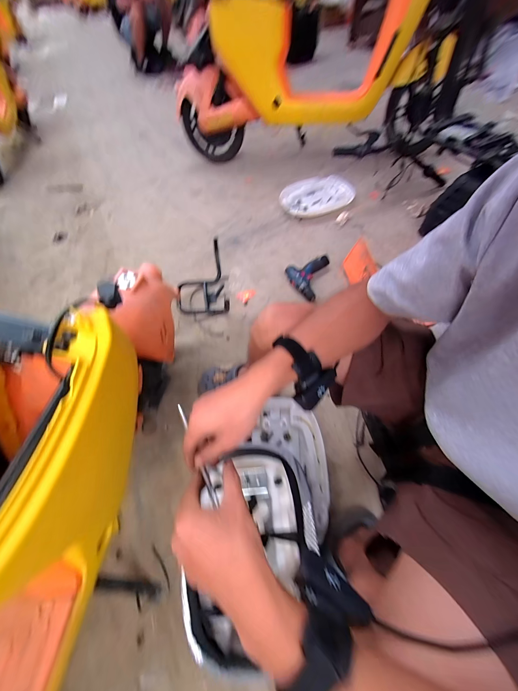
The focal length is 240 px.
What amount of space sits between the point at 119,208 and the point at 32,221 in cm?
54.5

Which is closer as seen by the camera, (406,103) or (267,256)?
(267,256)

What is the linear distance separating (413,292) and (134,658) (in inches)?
35.24

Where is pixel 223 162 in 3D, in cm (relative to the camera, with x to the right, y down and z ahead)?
(-25.3, -129.7, 171.9)

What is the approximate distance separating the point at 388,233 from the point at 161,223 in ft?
3.869

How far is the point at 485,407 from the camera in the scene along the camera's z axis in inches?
10.24

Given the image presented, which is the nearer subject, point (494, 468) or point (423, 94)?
point (494, 468)

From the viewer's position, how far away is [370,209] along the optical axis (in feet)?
3.958

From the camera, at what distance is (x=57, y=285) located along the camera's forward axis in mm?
1151

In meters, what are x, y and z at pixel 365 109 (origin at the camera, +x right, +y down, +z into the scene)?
(0.574, -1.271, 1.307)

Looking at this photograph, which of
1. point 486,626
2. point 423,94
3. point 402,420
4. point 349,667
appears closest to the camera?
point 349,667

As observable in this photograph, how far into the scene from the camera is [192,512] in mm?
242

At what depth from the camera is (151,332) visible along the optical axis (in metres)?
0.564

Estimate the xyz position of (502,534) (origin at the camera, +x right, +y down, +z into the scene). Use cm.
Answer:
(28.3, 22.0, 28.3)

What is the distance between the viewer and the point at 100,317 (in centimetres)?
29.9

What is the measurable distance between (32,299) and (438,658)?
151.4 centimetres

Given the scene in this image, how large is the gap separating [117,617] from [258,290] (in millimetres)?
1020

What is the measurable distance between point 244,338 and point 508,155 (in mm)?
1093

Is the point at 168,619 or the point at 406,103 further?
the point at 406,103

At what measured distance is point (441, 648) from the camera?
0.214 meters

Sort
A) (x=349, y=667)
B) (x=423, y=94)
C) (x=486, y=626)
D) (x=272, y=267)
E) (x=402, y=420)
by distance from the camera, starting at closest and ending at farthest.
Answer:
(x=349, y=667) < (x=486, y=626) < (x=402, y=420) < (x=272, y=267) < (x=423, y=94)

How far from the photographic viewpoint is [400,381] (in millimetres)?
383

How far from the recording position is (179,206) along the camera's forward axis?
1.392 meters
